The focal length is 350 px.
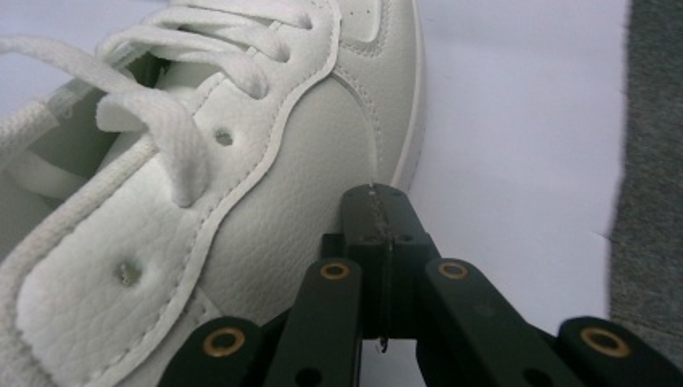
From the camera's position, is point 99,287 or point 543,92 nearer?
point 99,287

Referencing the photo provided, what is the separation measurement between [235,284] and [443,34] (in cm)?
15.9

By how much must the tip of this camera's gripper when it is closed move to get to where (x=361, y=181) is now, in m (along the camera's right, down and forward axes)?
(-0.002, -0.010, 0.004)

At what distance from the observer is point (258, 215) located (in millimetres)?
83

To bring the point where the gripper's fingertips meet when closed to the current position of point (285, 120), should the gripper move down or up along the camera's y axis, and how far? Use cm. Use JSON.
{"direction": "up", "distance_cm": 2.6}

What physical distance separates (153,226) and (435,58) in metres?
0.151

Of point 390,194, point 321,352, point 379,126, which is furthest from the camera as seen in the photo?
point 379,126

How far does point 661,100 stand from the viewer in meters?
0.804

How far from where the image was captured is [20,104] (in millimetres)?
201

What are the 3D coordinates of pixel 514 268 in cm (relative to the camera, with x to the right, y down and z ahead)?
(7.0, 3.0, 14.0)

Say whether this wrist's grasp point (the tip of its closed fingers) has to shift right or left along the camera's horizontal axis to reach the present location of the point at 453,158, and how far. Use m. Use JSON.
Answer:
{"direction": "right", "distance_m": 0.042}

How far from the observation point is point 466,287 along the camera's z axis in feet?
0.211

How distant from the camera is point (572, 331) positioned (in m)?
0.056

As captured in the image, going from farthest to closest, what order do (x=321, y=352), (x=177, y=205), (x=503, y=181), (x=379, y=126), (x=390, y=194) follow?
1. (x=503, y=181)
2. (x=379, y=126)
3. (x=390, y=194)
4. (x=177, y=205)
5. (x=321, y=352)

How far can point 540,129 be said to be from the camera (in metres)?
0.155

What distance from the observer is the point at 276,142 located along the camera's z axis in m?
0.090

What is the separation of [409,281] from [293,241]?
0.031m

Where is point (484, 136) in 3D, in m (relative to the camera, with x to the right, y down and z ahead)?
(0.065, -0.026, 0.158)

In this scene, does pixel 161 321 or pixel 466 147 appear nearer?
pixel 161 321

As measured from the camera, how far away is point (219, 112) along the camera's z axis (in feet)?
0.281

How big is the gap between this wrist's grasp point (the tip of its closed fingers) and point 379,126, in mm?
36

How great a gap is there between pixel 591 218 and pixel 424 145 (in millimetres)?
74

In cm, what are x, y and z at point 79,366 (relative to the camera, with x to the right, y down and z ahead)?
(-4.7, 3.2, 6.3)

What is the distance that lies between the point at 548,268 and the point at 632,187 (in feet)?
2.726

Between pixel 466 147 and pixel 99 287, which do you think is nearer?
pixel 99 287

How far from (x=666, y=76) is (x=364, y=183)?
1067mm

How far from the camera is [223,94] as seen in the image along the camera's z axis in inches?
3.44
